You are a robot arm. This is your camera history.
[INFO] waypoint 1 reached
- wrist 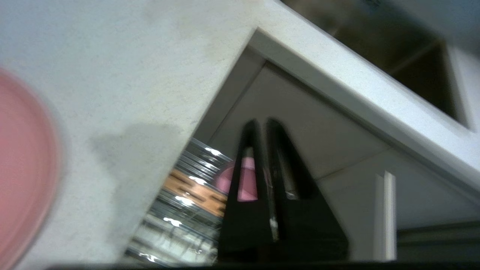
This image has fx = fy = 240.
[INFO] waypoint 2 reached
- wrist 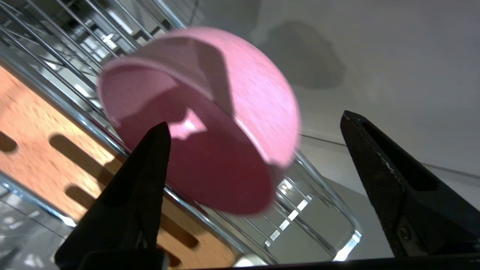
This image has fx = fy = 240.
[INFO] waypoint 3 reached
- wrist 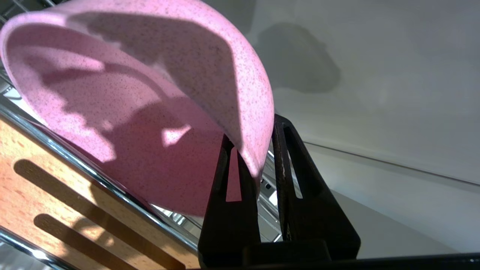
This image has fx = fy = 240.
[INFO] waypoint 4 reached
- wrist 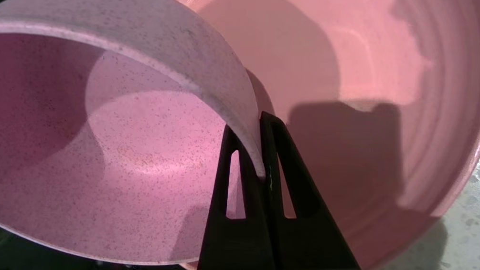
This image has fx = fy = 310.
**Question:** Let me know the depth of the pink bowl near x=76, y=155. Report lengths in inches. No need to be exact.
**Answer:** 7

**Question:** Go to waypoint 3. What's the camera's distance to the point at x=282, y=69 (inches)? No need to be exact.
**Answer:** 14

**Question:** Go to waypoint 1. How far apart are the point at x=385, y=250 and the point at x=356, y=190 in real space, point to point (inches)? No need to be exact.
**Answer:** 11

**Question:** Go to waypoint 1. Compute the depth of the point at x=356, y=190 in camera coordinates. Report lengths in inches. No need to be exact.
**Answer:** 26

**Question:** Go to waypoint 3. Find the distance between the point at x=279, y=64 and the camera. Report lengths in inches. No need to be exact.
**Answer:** 14

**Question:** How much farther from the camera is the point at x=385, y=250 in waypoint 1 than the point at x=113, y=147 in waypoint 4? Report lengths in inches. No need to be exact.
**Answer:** 9

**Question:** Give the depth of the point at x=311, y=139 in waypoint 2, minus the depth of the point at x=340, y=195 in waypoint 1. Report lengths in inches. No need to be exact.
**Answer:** -9

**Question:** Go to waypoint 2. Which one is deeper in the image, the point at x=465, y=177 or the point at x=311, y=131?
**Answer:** point at x=311, y=131

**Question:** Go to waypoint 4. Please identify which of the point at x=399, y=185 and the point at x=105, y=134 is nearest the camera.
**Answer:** point at x=399, y=185

